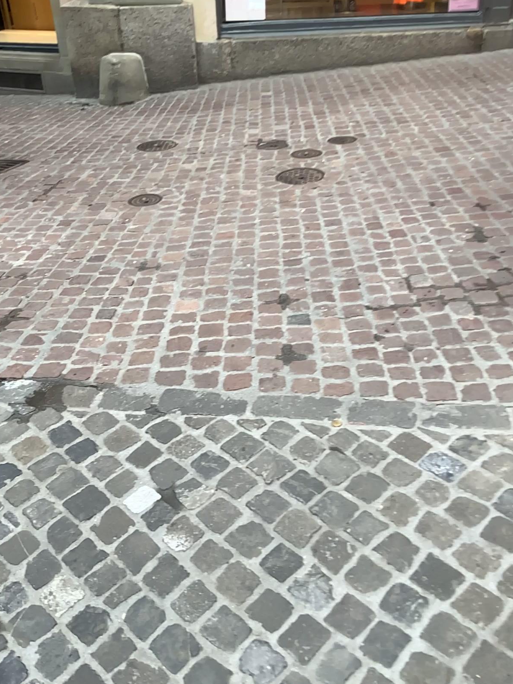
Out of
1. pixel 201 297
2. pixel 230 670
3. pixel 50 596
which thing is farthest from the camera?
pixel 201 297

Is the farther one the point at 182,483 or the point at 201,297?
the point at 201,297

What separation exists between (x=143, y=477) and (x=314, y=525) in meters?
0.51

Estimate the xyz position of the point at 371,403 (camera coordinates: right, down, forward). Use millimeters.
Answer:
(359, 191, 2122)

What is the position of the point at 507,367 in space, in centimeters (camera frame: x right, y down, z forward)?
(81, 8, 221)

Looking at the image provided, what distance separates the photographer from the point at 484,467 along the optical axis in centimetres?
185

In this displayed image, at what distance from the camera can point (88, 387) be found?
232cm

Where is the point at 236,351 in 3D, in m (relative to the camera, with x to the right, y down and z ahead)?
(-0.07, 0.04, 2.44)

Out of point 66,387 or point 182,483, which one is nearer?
point 182,483

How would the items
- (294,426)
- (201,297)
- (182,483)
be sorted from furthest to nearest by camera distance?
(201,297) → (294,426) → (182,483)

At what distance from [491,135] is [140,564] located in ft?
12.4

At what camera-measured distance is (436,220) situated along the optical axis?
131 inches

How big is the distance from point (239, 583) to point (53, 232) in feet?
8.35

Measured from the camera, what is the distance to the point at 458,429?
1986 mm

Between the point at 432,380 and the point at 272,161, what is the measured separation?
258cm

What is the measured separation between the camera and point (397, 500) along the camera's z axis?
1.78m

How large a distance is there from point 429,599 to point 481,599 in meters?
0.11

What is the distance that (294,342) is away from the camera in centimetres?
246

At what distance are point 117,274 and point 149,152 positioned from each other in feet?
6.85

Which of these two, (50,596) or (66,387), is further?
(66,387)

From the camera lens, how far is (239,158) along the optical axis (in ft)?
14.8

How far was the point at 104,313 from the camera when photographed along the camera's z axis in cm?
277

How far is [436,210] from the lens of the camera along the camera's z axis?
3.44m
